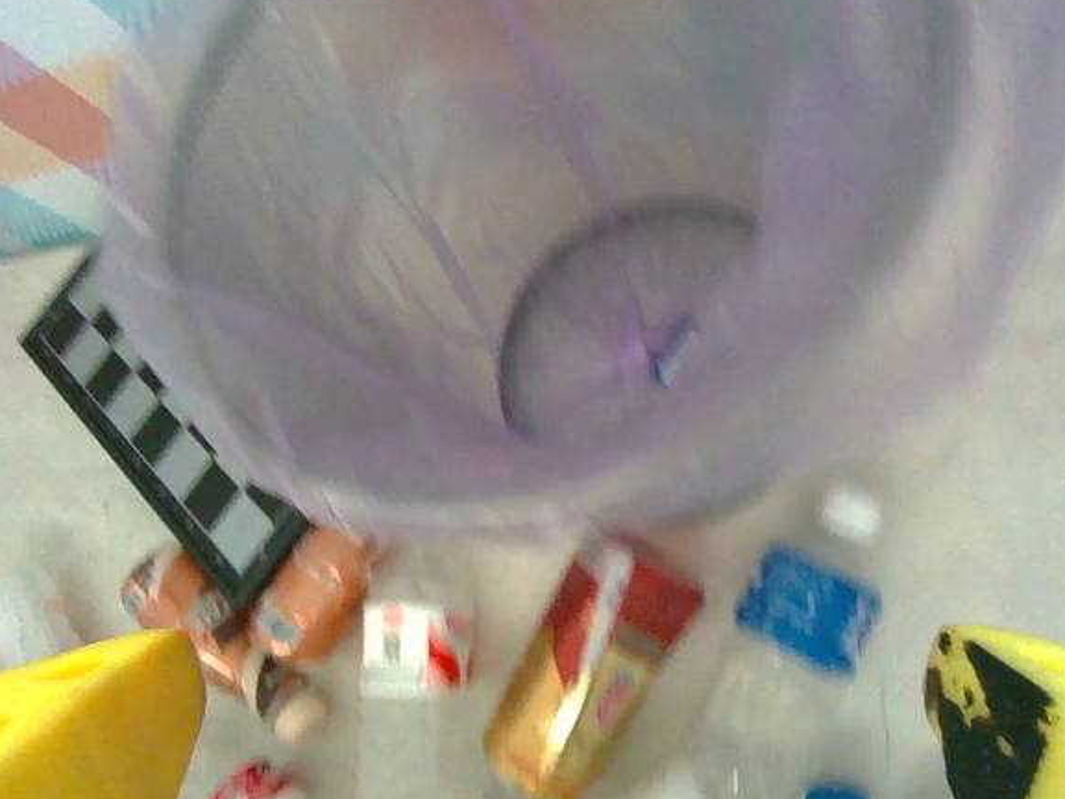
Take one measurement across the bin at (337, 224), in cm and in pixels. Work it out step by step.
Actual span ≈ 27.2 cm
Opposite edges: (104, 241), (1028, 241)
Apparent span = 1028 - 104 = 924 px
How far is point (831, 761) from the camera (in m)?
0.39
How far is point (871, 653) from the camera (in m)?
0.39
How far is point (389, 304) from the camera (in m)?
0.38
